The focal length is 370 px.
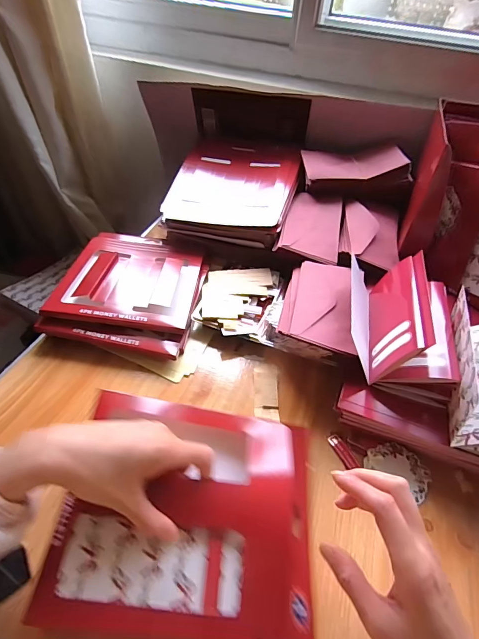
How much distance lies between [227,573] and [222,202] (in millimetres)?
534

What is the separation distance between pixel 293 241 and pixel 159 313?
0.780 feet

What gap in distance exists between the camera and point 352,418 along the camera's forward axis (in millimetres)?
452

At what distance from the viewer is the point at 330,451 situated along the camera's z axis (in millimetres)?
434

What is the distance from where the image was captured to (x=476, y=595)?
34.8cm

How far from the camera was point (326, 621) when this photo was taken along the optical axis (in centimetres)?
32.5

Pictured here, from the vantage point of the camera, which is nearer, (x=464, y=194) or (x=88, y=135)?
(x=464, y=194)

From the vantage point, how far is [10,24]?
2.295ft

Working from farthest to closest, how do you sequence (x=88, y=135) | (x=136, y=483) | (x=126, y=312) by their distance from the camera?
(x=88, y=135) → (x=126, y=312) → (x=136, y=483)

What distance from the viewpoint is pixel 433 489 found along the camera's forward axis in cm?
41.3

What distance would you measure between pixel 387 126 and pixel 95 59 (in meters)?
0.60

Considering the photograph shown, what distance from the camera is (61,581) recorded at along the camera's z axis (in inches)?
11.86

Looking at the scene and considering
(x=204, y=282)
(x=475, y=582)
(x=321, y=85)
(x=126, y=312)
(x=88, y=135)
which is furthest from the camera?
(x=88, y=135)

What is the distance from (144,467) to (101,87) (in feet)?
2.72

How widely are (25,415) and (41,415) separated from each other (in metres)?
0.02

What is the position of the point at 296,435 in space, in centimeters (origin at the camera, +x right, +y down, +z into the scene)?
(6.7, 13.5, 43.5)

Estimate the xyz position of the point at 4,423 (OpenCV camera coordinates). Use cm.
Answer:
(-27.1, 12.0, 43.2)

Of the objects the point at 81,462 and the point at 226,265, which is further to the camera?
the point at 226,265

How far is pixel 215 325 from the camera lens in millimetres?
535

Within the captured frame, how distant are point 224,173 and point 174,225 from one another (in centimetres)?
15.0

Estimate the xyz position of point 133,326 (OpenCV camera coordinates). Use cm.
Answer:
(-14.4, 0.9, 50.9)

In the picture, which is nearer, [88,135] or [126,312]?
[126,312]

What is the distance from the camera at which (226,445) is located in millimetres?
378
